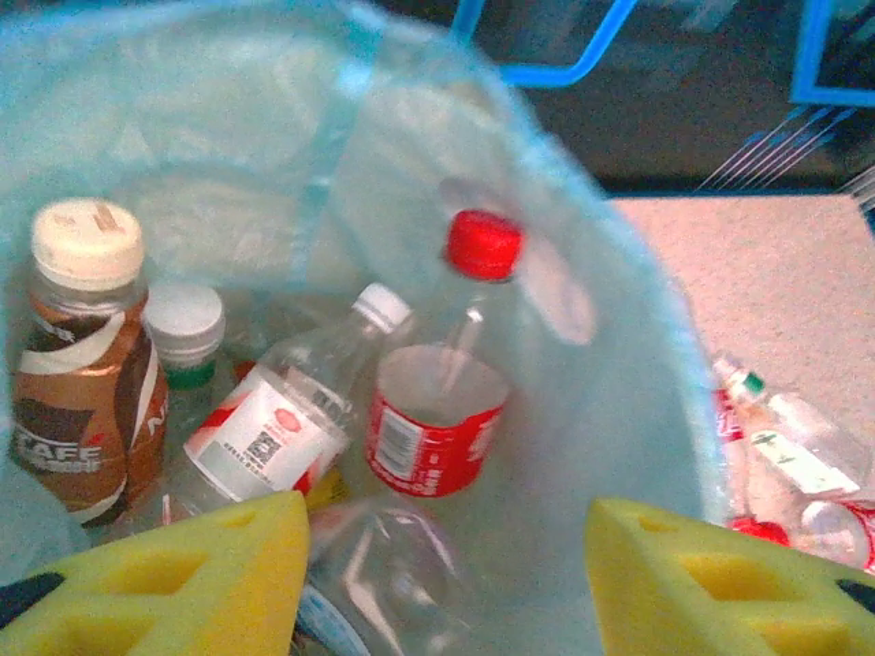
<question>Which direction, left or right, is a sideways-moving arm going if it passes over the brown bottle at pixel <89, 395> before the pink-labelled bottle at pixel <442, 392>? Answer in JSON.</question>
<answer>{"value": "right"}</answer>
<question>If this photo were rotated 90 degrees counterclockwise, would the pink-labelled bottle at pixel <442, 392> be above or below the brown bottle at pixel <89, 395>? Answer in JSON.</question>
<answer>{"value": "above"}</answer>
